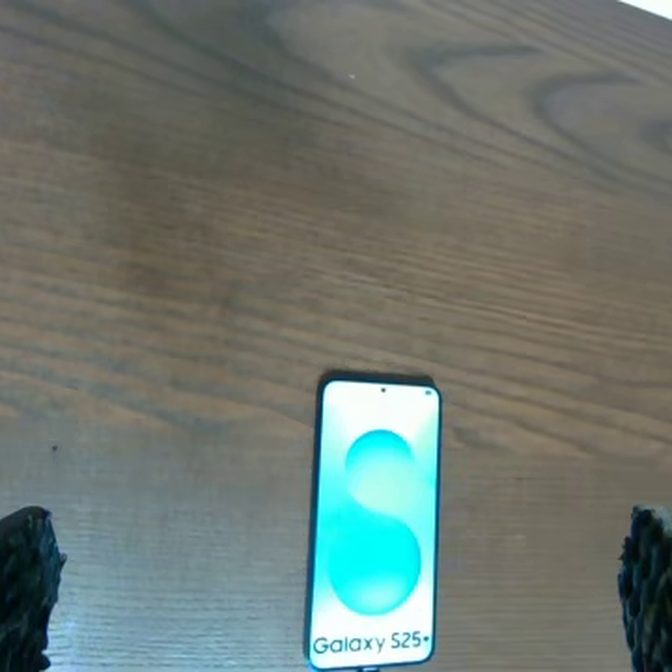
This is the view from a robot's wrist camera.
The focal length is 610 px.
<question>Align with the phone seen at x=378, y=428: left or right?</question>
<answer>right</answer>
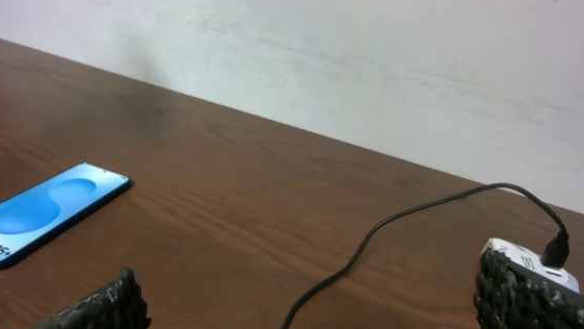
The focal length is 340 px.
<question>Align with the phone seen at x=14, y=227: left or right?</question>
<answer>left</answer>
